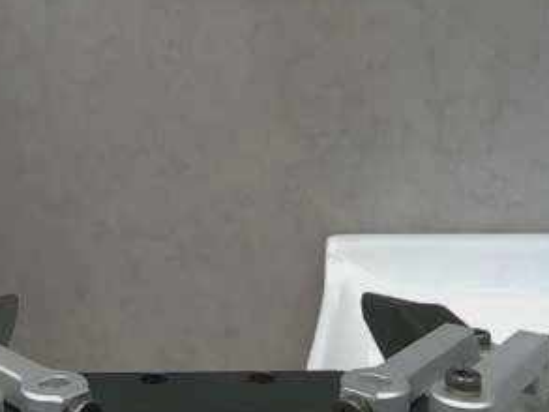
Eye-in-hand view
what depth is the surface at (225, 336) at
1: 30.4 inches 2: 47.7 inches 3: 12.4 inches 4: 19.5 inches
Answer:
1
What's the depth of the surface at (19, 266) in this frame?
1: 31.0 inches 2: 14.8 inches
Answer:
1
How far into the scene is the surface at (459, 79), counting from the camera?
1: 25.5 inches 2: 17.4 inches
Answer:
1
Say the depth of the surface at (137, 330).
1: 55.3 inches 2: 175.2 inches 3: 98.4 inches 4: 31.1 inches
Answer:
4
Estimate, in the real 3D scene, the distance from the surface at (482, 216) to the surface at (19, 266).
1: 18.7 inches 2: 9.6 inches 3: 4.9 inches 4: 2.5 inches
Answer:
1
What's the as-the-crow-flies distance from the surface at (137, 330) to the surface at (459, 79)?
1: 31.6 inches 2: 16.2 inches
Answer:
2
